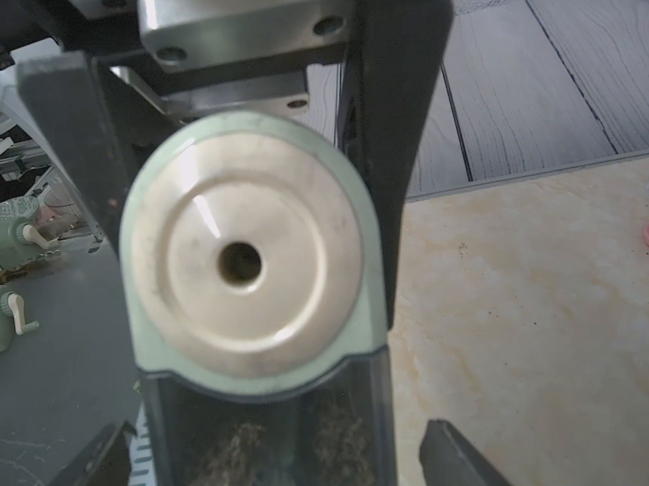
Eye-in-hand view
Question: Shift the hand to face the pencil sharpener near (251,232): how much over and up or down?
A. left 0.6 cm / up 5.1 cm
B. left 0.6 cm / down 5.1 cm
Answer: A

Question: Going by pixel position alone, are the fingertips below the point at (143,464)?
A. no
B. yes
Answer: A

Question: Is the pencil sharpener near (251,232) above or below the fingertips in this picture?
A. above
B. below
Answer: A

